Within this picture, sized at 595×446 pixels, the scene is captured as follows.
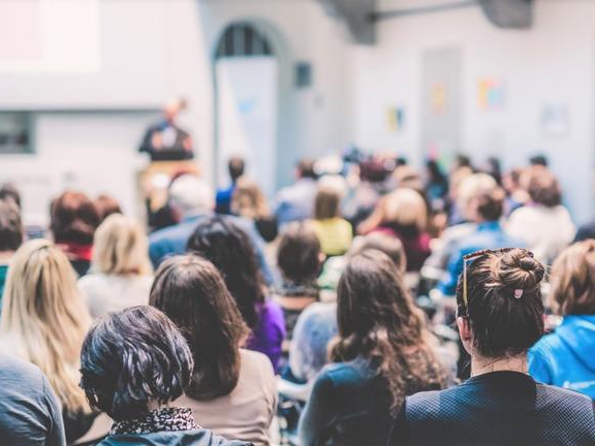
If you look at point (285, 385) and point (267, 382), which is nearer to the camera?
point (267, 382)

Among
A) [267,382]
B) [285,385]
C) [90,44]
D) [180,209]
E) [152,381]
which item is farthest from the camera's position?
[90,44]

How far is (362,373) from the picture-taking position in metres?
2.76

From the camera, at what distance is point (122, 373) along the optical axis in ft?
5.79

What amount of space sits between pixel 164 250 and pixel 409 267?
157 centimetres

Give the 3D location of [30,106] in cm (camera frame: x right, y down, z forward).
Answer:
(-313, -137, 1084)

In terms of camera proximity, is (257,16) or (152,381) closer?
(152,381)

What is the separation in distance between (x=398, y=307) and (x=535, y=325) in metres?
1.00

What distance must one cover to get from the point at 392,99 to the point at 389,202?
7.00 metres

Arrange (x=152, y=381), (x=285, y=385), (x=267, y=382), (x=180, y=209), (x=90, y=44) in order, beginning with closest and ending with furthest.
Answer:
(x=152, y=381) < (x=267, y=382) < (x=285, y=385) < (x=180, y=209) < (x=90, y=44)

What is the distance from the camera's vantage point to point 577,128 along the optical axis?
31.1 ft

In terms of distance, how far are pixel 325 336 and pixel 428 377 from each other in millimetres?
692

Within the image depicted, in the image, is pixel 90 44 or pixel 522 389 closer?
pixel 522 389

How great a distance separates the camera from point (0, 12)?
10.3m

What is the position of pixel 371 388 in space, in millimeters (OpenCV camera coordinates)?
(224, 502, 2758)

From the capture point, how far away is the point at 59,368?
2.96 m

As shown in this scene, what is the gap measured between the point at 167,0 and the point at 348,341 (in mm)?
9634

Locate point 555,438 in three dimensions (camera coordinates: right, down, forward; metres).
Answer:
(0.52, 0.44, 1.84)

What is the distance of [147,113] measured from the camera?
1165 cm

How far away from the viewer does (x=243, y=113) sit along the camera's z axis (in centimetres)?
1237

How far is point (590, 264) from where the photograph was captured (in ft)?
9.82

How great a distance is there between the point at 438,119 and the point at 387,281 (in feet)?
28.8

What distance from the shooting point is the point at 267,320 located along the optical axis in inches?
142
